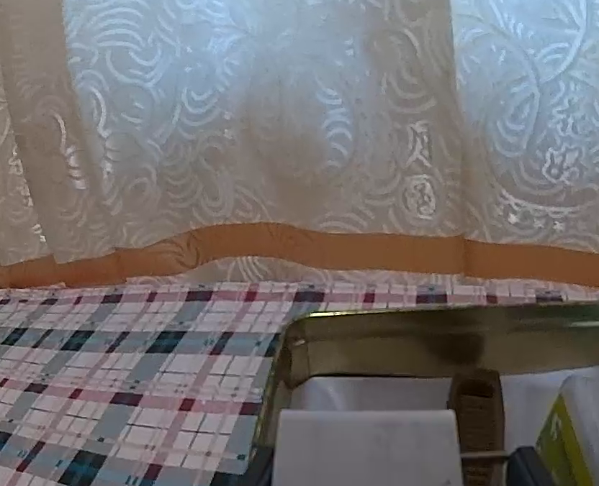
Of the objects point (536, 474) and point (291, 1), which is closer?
point (536, 474)

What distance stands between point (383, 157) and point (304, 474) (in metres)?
0.227

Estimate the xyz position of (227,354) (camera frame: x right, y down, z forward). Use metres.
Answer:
(-0.046, 0.066, 0.262)

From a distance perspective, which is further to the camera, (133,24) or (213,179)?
(213,179)

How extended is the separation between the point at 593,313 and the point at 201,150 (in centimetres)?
29.1

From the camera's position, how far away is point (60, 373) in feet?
0.871

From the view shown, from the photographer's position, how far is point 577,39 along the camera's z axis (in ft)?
0.691

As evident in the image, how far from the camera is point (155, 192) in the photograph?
342 millimetres

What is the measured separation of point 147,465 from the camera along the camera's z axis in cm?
18.7

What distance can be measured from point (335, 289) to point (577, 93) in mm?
213

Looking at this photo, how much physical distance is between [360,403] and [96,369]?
0.594ft

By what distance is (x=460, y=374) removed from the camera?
0.182 meters

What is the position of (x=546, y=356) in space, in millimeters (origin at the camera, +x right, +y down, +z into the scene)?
(126, 55, 194)

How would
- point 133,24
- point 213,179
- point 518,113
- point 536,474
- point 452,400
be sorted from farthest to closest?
point 213,179 → point 133,24 → point 518,113 → point 452,400 → point 536,474

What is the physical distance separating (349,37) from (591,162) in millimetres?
175

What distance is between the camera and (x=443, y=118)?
0.263 meters

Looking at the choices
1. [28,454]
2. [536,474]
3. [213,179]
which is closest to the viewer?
[536,474]

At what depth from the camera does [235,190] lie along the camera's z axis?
346 millimetres

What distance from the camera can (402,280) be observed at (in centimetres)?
30.9

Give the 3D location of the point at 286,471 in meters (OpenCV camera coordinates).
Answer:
(-0.005, 0.054, 0.096)

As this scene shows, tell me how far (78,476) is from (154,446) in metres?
0.046

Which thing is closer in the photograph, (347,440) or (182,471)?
(347,440)

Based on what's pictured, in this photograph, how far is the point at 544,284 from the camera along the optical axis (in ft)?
0.947
